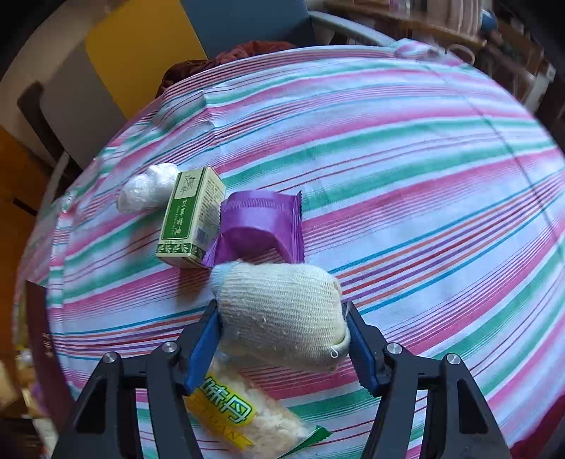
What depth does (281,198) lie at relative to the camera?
0.132m

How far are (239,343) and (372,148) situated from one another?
0.569 ft

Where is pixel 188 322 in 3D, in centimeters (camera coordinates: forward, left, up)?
(14.1, 6.8, -5.5)

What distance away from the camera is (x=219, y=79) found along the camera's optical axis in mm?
231

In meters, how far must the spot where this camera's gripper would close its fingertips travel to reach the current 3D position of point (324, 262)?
0.038

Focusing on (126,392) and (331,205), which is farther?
(331,205)

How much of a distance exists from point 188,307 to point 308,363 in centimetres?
9.9

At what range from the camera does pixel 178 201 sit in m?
0.143

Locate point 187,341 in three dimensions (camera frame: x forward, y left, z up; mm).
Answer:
(76, 38, -38)

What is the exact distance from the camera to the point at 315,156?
16.7 centimetres

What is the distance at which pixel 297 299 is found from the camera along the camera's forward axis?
89 millimetres

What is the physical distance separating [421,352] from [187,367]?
129 millimetres

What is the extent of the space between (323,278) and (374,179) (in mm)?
100

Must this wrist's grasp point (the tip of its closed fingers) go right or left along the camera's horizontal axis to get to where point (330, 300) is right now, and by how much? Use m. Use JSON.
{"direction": "right", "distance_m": 0.020}

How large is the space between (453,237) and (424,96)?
0.618ft

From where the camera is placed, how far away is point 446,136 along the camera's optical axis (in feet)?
0.488

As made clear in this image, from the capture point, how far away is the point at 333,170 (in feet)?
0.522

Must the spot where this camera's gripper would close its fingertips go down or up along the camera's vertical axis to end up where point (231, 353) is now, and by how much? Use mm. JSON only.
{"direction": "down", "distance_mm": 22}

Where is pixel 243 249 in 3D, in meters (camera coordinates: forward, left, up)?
(0.123, 0.021, -0.002)

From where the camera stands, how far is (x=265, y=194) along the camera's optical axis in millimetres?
131

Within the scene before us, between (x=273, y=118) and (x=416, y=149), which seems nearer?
(x=416, y=149)

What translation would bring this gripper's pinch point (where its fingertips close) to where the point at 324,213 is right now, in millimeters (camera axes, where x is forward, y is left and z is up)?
(20, -29, 59)

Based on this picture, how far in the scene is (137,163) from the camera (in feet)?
0.716

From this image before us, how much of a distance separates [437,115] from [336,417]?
291 mm

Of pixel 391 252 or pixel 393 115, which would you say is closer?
pixel 391 252

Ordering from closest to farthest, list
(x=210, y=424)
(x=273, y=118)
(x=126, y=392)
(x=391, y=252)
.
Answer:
(x=126, y=392)
(x=210, y=424)
(x=391, y=252)
(x=273, y=118)

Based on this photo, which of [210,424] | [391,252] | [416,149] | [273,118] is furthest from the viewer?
[273,118]
